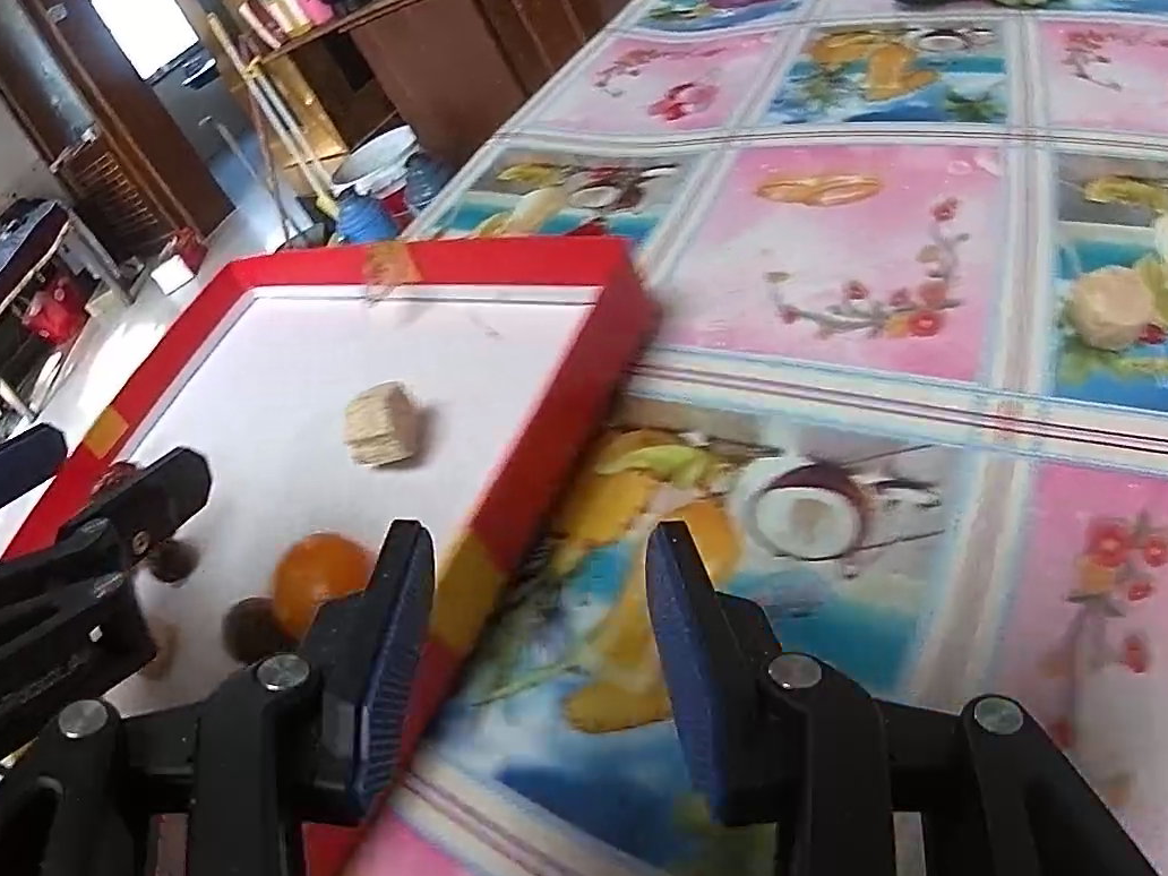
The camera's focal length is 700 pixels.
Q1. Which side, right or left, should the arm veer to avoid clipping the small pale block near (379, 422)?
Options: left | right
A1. right

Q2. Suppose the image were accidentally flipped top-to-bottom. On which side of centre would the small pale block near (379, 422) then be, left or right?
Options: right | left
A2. left

